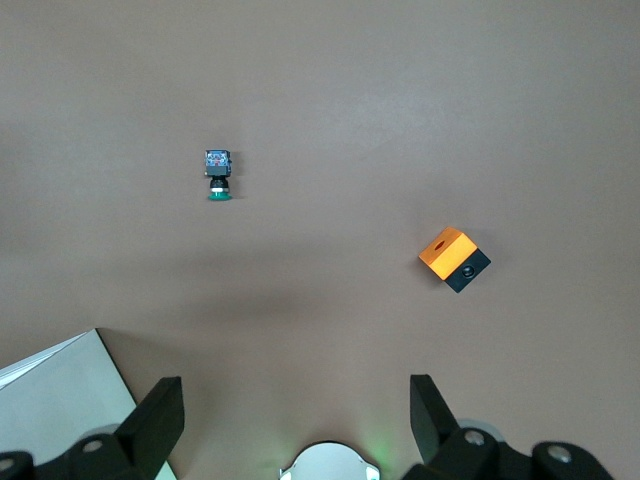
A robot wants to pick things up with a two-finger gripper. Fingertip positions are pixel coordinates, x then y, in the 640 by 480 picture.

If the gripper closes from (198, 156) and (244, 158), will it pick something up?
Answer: Yes

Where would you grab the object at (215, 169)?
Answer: [[204, 175], [238, 175]]

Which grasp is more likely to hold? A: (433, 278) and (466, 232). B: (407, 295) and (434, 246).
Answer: A

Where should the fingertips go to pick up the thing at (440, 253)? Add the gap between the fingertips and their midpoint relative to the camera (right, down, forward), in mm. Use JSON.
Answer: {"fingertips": [[428, 273], [479, 245]], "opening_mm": 90, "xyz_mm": [209, 28, 613]}

